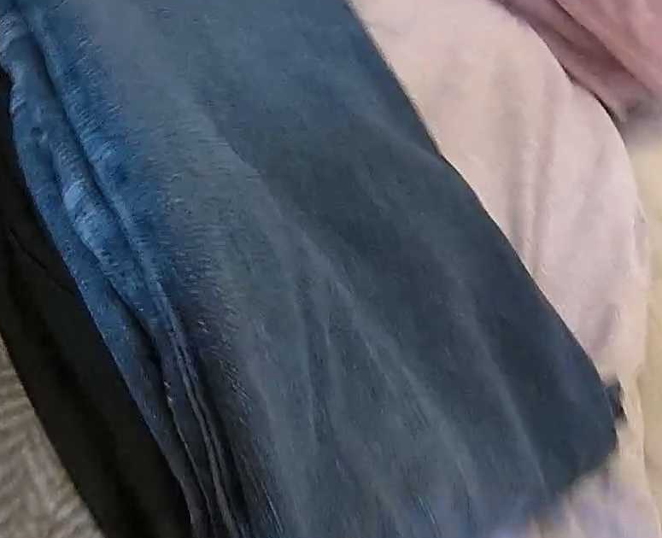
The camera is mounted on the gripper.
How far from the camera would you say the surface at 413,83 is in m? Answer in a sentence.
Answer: Its depth is about 0.467 m.
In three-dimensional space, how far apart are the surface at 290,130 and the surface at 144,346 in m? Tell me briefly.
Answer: Around 0.122 m, point to point.
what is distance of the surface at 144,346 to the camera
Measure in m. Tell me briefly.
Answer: 0.174 m from the camera.
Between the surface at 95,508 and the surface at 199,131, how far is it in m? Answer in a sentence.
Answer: It comes to 0.129 m.
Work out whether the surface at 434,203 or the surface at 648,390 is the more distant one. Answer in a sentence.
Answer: The surface at 648,390 is deeper.
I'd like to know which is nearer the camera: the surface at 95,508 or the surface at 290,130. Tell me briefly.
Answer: The surface at 95,508.
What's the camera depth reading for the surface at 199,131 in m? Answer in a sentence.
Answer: The depth is 0.214 m.
